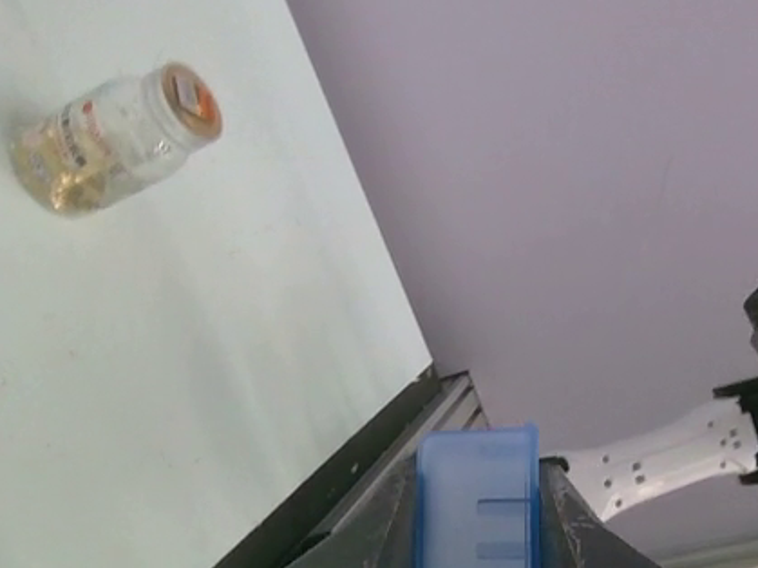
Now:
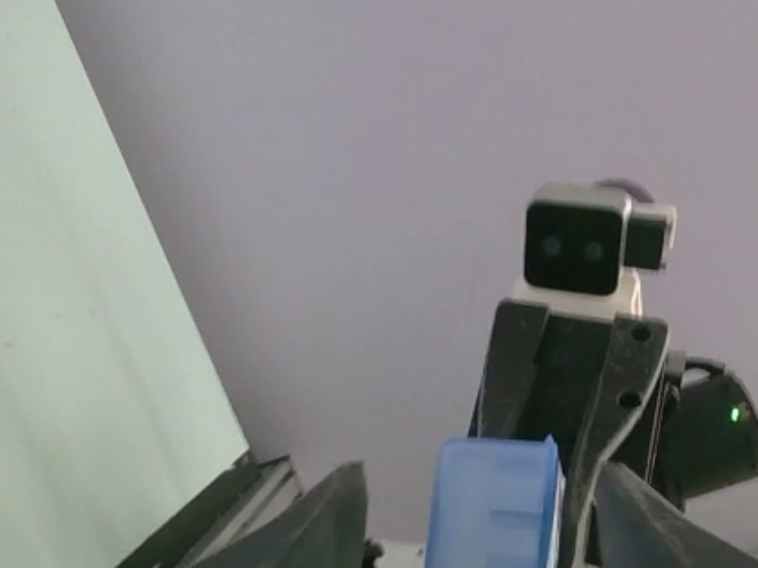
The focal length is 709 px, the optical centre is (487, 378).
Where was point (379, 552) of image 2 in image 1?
[565, 465]
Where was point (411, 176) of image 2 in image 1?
[598, 80]
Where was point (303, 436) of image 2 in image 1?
[480, 353]
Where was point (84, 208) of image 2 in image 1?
[286, 126]
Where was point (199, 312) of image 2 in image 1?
[386, 227]
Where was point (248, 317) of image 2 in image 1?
[432, 232]
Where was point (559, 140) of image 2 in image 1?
out of view
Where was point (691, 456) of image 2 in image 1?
moved
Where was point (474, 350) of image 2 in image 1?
[659, 265]
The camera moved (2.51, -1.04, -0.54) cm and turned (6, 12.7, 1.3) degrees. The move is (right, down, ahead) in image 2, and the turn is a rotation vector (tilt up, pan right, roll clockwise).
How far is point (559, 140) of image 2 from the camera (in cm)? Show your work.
Same point in image 1: out of view, so can't triangulate
Estimated depth ~ 74.9 cm
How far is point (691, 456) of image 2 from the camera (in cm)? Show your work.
Same point in image 1: it moved, so can't triangulate
Estimated depth ~ 33.9 cm
